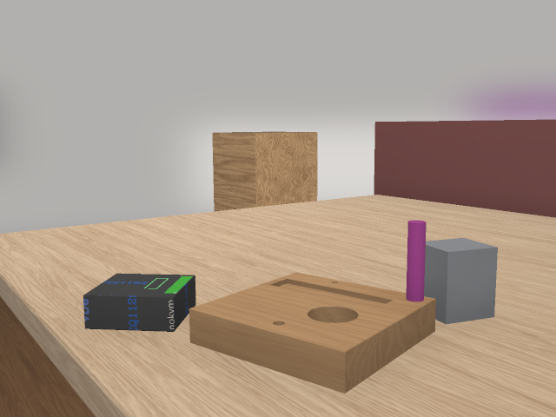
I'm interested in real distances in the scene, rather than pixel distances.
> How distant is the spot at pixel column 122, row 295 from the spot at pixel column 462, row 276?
285 millimetres
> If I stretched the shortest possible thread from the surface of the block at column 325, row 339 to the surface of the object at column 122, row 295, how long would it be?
27 millimetres
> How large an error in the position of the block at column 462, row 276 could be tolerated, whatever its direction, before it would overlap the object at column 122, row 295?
204 millimetres
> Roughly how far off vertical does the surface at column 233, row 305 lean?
90°
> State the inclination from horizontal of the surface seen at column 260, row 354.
90°
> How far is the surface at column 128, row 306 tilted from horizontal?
90°
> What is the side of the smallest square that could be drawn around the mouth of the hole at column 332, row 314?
38 millimetres
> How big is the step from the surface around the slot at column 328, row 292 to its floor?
4 millimetres
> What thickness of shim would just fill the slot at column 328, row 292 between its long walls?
25 millimetres
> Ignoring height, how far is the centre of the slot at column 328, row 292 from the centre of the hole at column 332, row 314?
58 millimetres
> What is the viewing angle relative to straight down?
82°
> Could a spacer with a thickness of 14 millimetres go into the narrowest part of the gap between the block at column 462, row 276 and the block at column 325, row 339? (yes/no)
Yes
